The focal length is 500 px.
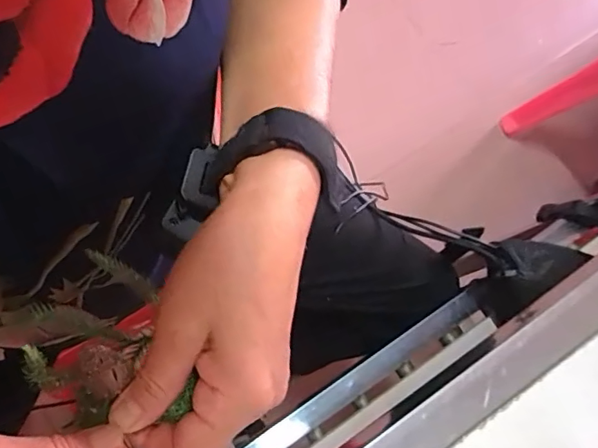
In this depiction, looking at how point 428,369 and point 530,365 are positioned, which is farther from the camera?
point 428,369

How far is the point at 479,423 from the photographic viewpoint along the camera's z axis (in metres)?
0.31

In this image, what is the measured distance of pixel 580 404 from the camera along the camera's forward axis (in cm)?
32.4

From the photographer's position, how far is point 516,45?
1471mm

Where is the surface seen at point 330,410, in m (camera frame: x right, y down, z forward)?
(0.031, 0.192, 0.506)

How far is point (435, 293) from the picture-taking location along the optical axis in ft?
1.84

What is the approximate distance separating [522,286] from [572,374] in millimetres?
192

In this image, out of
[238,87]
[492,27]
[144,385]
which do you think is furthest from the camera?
[492,27]

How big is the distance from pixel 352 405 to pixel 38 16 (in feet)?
1.52

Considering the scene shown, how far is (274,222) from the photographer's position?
20.9 cm

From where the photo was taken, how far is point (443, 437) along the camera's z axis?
303mm

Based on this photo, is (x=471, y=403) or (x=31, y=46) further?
(x=471, y=403)

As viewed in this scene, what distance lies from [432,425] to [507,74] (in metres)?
1.28

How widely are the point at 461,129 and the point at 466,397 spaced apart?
125.7 cm

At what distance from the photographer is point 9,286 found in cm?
26.4

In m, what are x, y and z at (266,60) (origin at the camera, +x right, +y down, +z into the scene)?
(-0.019, -0.080, 0.266)

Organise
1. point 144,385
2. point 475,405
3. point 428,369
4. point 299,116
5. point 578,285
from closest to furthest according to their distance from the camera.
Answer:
point 144,385 < point 299,116 < point 475,405 < point 578,285 < point 428,369

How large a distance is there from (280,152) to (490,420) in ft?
0.69

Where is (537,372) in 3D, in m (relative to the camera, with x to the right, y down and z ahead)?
(0.143, 0.093, 0.328)

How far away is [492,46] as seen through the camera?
4.932 feet

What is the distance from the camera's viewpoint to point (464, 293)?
0.57 meters

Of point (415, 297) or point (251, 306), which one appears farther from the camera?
point (415, 297)

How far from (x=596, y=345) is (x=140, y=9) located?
328mm
